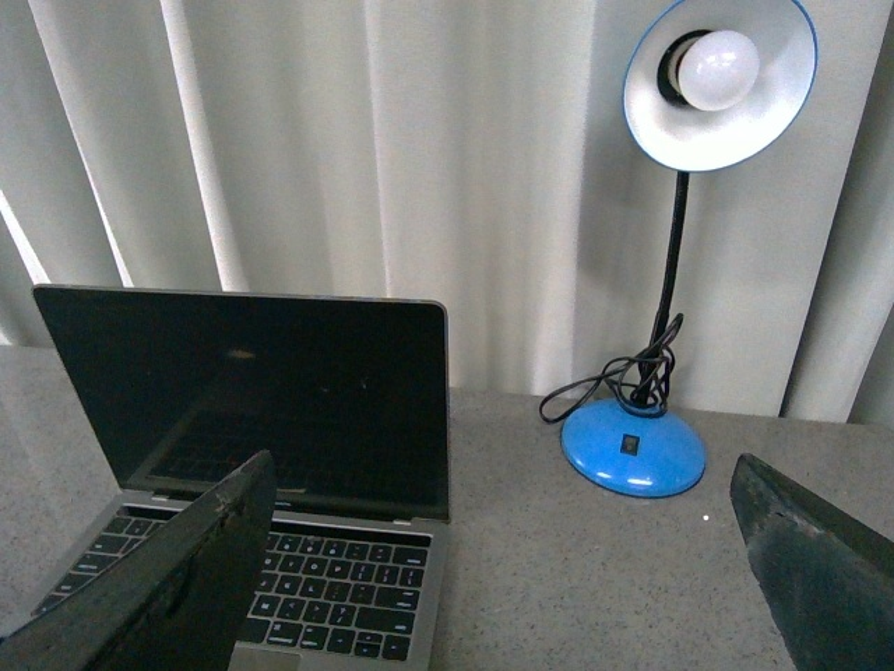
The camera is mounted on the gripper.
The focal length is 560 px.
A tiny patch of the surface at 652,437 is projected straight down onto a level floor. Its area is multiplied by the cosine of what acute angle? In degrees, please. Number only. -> 17
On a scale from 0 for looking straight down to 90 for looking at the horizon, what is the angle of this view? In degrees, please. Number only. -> 61
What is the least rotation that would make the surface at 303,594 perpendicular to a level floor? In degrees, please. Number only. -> 89
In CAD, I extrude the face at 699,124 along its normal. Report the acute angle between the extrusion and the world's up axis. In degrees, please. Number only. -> 58
